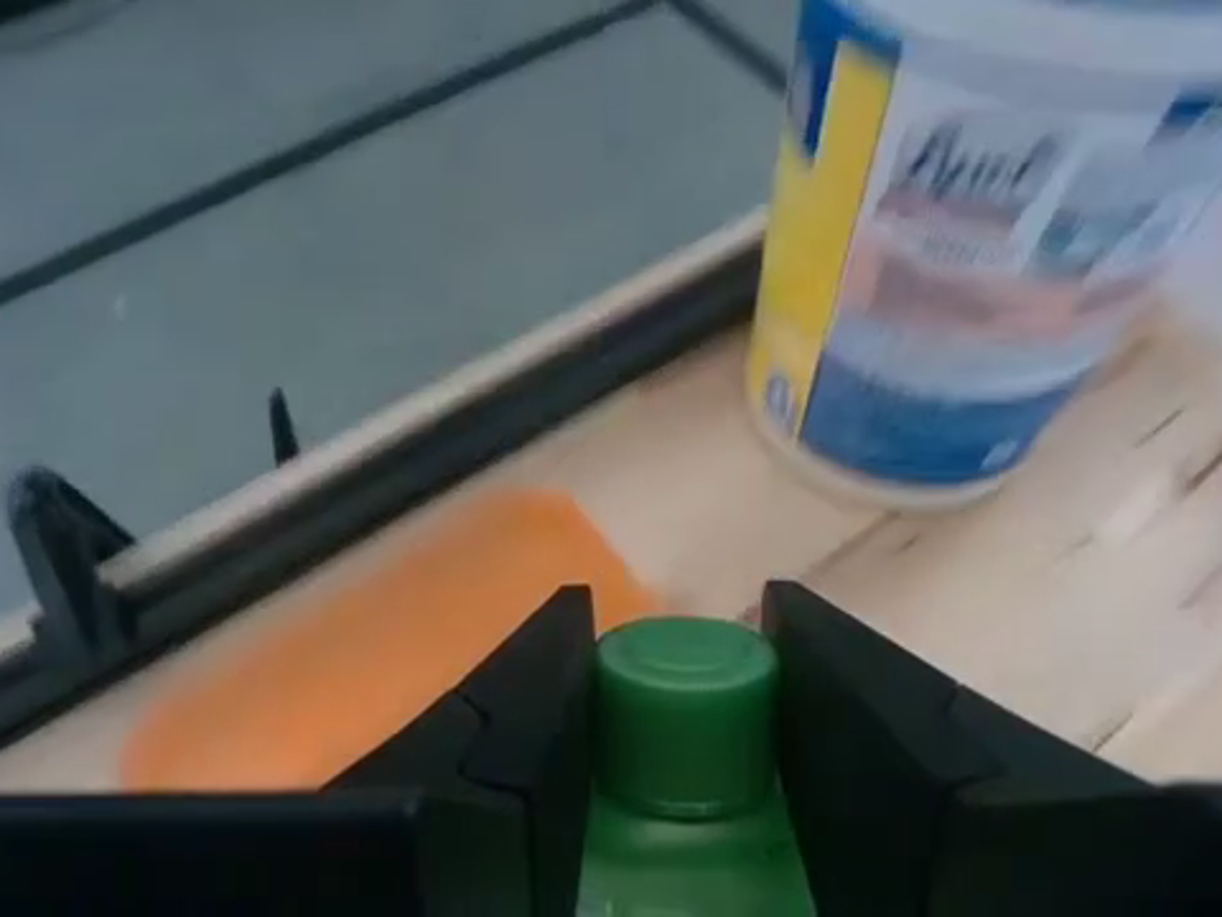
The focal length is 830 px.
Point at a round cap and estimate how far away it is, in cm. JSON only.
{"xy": [686, 666], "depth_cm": 8.7}
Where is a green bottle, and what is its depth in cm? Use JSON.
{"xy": [691, 841], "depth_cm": 8.5}
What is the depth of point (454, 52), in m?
1.951
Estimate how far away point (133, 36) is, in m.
2.040
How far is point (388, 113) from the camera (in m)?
1.848
